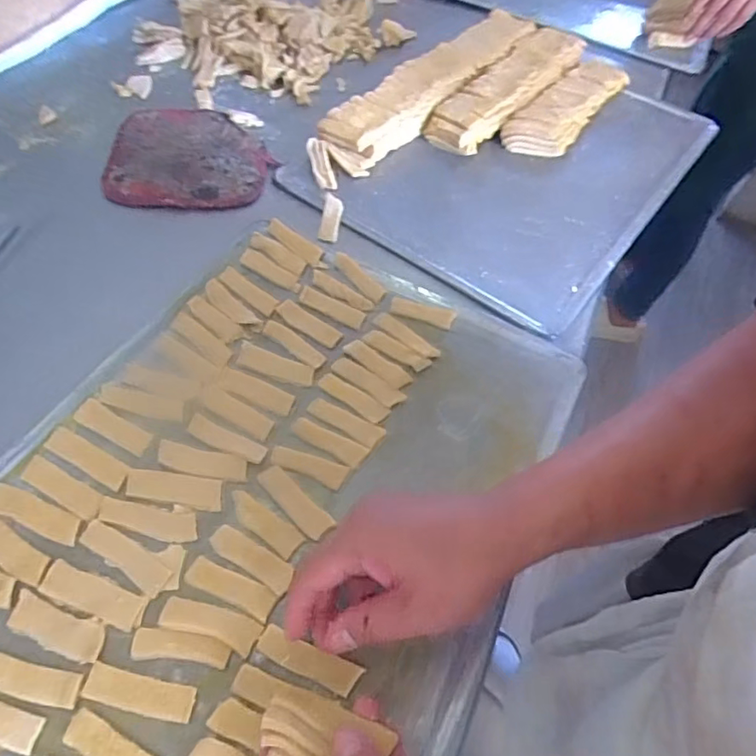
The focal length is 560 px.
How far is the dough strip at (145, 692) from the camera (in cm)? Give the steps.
Opposite edges: (86, 680), (193, 708)
True size ≈ 6.0 cm
Size in pixels = √((193 - 86)² + (708 - 680)²) = 111 px
Distance = focal length × true size / size in pixels = 560 × 6.0 / 111 = 30.3 cm
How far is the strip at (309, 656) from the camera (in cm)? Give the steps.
Opposite edges: (260, 635), (356, 683)
True size ≈ 6.2 cm
Size in pixels = √((356 - 260)² + (683 - 635)²) = 107 px
Distance = focal length × true size / size in pixels = 560 × 6.2 / 107 = 32.4 cm
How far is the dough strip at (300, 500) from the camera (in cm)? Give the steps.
Opposite edges: (262, 471), (325, 534)
True size ≈ 6.0 cm
Size in pixels = √((325 - 262)² + (534 - 471)²) = 89 px
Distance = focal length × true size / size in pixels = 560 × 6.0 / 89 = 37.8 cm
